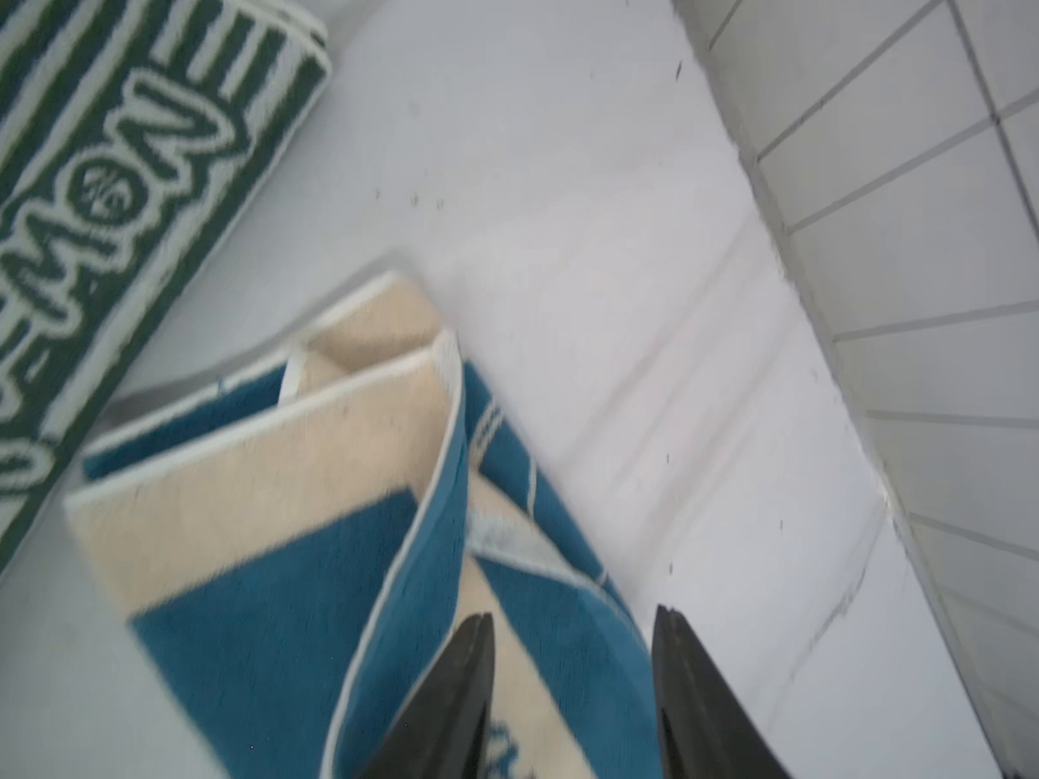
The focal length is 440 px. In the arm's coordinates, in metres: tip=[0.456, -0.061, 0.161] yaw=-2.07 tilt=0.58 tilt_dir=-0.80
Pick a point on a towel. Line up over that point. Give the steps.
Towel: pixel (332, 507)
Spot straight below the gripper: (529, 520)
Error right in the image ≈ -0.088 m
Error up in the image ≈ 0.011 m
Image right, in the arm's axes = (cos(yaw), sin(yaw)) = (cos(-2.07), sin(-2.07)) = (-0.479, -0.878)
Image up, in the arm's axes = (-sin(yaw), cos(yaw)) = (0.878, -0.479)
Move = error right × image right + error up × image up = -0.088 × (-0.479, -0.878) + 0.011 × (0.878, -0.479) = (0.052, 0.072) m
Goal = tip + move = (0.456, -0.061) + (0.052, 0.072) = (0.508, 0.011) m
Length of the move = √(0.052² + 0.072²) = 0.089 m
Lined up before the move (within 0.02 m)? 0.089 ≥ 0.02, so no
